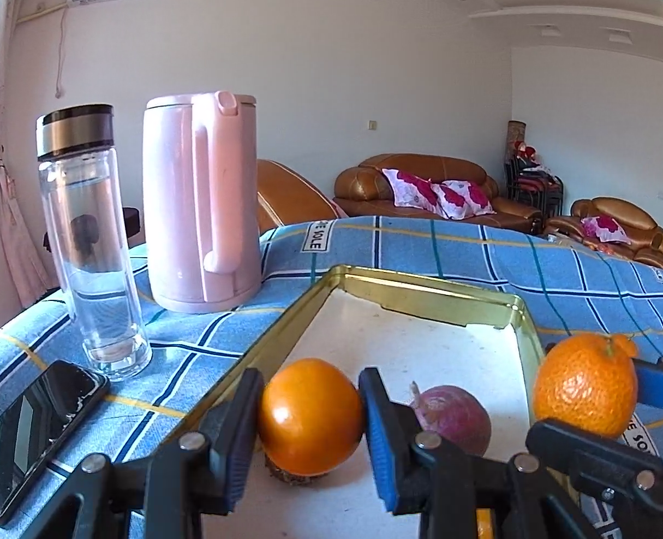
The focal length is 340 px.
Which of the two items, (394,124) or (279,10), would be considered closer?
(279,10)

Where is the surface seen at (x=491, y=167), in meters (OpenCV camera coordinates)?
(2.089, -1.350, 3.859)

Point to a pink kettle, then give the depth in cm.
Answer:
(200, 204), 28.7 cm

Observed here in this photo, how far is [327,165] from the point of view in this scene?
2.71 m

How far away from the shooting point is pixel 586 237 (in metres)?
2.55

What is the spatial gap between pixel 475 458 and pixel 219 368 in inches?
8.73

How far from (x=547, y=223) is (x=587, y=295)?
3291mm

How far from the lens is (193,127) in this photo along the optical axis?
0.26m

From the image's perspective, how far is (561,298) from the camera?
14.31 inches

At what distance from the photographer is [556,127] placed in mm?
3323

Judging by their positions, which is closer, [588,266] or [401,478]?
[401,478]

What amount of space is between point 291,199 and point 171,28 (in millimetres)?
1744

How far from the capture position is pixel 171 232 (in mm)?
303

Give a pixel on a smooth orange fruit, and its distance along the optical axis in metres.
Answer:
[310, 417], 0.089 metres

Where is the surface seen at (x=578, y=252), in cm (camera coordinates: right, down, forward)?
(37.6, -3.3, 40.5)

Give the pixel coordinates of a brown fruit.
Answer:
[294,477]

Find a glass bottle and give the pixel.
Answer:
[94,248]

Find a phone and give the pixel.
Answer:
[31,439]

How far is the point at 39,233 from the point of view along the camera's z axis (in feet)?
5.07

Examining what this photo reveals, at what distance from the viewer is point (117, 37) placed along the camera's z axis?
4.898ft

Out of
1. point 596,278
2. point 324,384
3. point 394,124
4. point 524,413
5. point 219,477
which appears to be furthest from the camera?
point 394,124

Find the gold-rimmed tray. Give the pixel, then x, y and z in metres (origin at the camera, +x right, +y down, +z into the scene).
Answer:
(429,287), at (0.097, 0.017, 0.319)

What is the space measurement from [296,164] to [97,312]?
2519 millimetres
